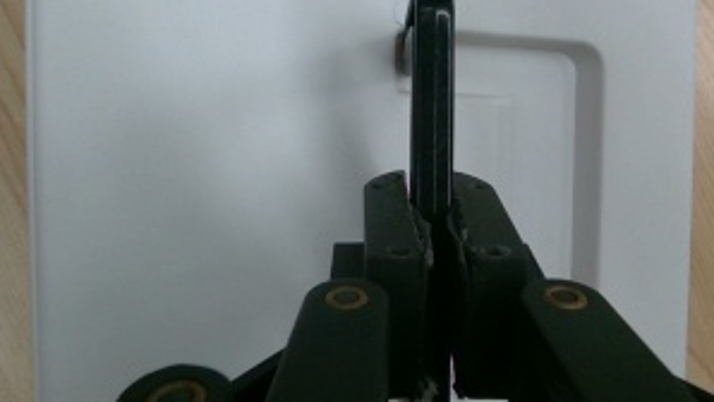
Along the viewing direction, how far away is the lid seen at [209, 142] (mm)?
154 mm
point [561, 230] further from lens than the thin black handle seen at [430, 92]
Yes
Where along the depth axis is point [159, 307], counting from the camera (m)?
0.152 m
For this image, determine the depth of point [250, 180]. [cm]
15.6 cm
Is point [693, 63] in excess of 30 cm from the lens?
No
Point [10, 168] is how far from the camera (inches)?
5.7 in
